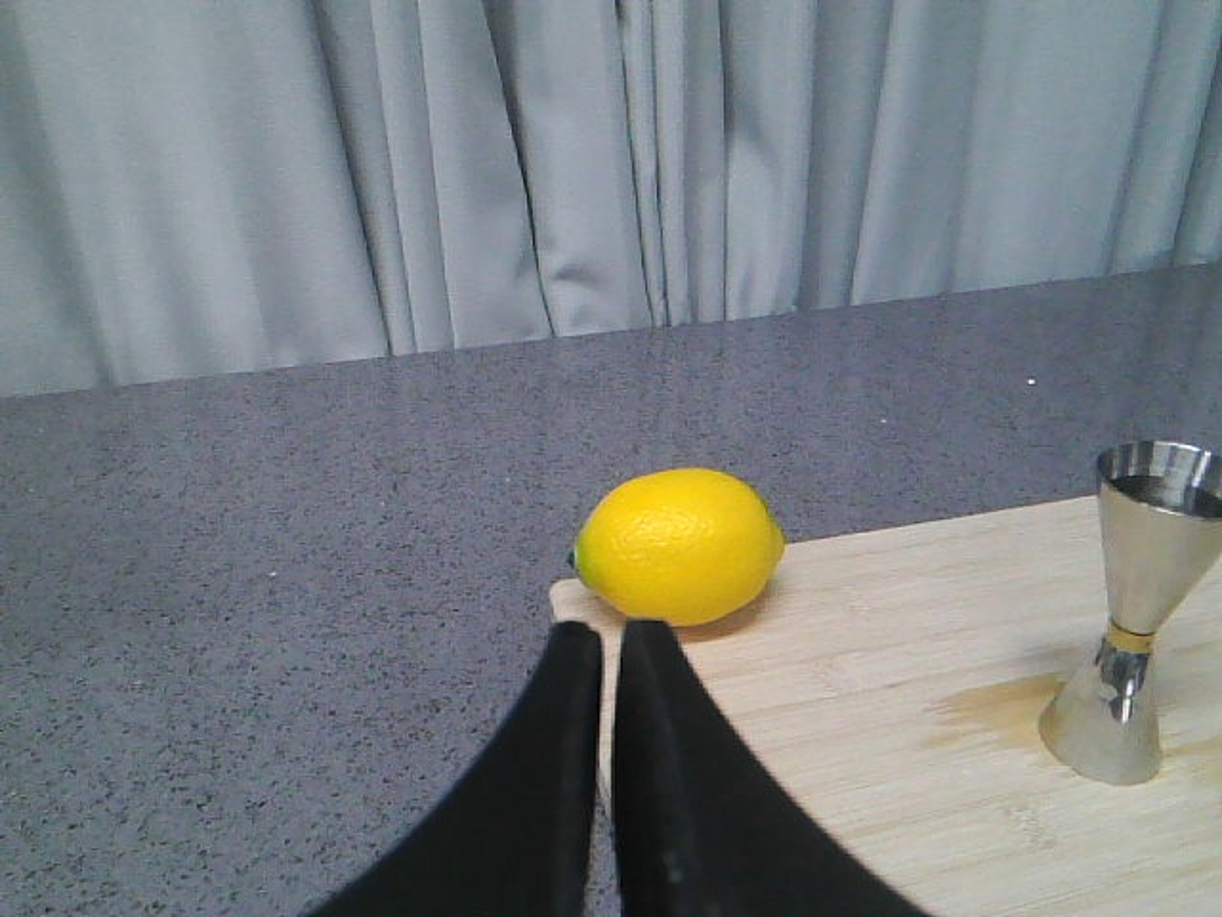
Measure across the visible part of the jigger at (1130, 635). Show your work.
True size ≈ 12.3 cm
Edges: (1098, 779), (1173, 442)
Size in the image = √((1173 - 1098)² + (779 - 442)²) = 345 px
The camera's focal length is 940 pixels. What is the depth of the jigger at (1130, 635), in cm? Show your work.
Depth = focal length × true size / size in the image = 940 × 12.3 / 345 = 33.5 cm
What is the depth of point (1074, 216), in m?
0.81
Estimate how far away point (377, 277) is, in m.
0.69
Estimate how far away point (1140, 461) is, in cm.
32.4
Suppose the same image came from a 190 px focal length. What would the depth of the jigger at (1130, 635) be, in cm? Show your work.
Depth = focal length × true size / size in the image = 190 × 12.3 / 345 = 6.8 cm
